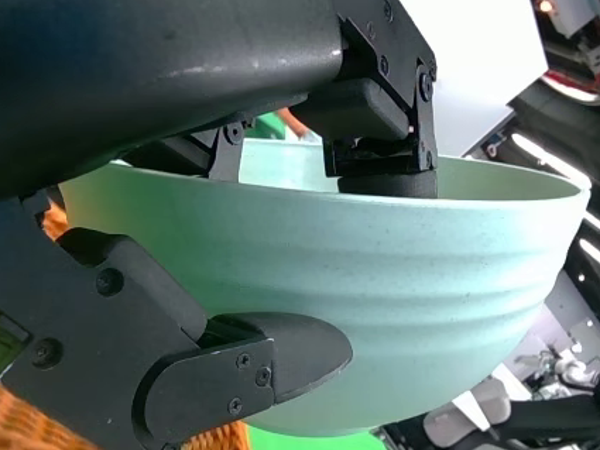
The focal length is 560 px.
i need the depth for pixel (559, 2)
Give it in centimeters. 436.2
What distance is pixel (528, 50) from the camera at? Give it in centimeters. 214.4
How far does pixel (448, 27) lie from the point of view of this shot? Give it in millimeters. 1870
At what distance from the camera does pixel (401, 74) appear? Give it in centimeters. 15.2
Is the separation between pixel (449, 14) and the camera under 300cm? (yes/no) Yes
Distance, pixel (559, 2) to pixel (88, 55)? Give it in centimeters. 514.7
